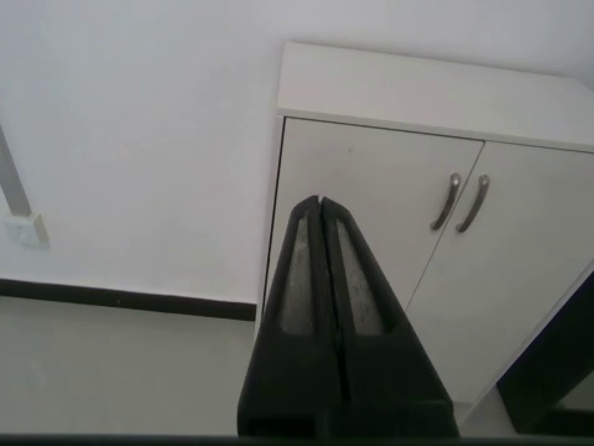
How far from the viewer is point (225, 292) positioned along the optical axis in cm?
68.6

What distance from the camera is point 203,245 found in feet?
2.032

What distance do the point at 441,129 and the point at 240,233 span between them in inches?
14.53

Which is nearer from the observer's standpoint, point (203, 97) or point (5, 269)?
point (203, 97)

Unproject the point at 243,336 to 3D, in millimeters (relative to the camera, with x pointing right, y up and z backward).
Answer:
(-94, -197, -695)

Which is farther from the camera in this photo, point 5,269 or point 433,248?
point 5,269

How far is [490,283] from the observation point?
16.31 inches

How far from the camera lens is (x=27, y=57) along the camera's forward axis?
446 millimetres

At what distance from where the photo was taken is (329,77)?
352mm

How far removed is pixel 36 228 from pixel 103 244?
9.4 centimetres

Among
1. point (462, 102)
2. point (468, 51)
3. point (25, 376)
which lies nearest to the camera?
point (462, 102)

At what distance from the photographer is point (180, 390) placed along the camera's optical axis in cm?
61.6

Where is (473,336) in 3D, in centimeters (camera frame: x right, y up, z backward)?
(20.5, -13.2, -47.1)

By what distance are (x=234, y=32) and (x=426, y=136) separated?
25.1 cm

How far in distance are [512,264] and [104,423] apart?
575 millimetres

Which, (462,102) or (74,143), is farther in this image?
(74,143)

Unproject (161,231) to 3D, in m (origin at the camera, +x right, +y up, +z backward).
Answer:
(-0.204, -0.012, -0.601)

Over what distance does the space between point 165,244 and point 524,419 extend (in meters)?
0.610

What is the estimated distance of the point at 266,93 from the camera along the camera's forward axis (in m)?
0.472

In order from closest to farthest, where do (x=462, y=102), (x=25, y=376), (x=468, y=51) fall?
(x=462, y=102) < (x=468, y=51) < (x=25, y=376)

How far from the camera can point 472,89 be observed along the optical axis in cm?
38.1

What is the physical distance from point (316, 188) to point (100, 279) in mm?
495

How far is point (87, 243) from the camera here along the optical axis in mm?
616
